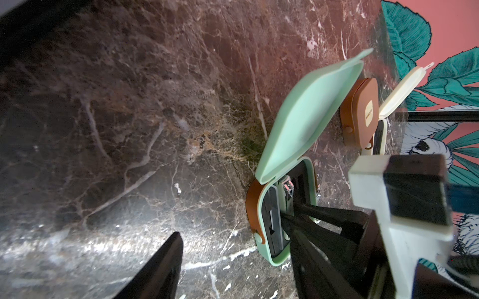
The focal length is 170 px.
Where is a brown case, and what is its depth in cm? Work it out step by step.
Position in the image: (360, 106)
Endpoints: (359, 79), (359, 147)
Span in the image = 147 − 79 = 68 px
Physical span ≈ 11.8 cm
Distance = focal length × physical span ÷ span in the image = 170 × 11.8 ÷ 68 = 29.5 cm
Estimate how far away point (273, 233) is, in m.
0.19
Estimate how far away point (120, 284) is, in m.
0.12
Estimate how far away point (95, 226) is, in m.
0.11
